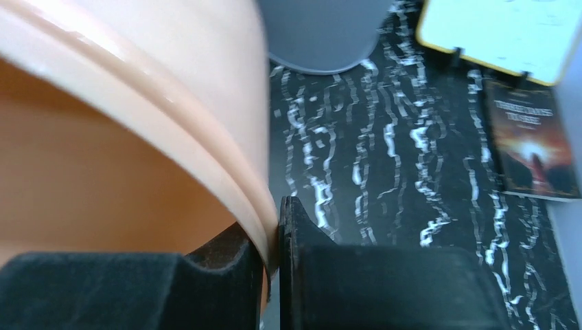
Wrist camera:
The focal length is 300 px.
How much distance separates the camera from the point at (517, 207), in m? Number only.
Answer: 0.461
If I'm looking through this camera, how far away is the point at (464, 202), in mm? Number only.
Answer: 435
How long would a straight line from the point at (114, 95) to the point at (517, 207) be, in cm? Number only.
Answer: 56.2
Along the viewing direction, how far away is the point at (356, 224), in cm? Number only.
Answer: 37.6
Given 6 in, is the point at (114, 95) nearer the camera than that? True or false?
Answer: true
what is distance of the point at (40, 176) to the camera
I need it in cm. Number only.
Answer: 20.7
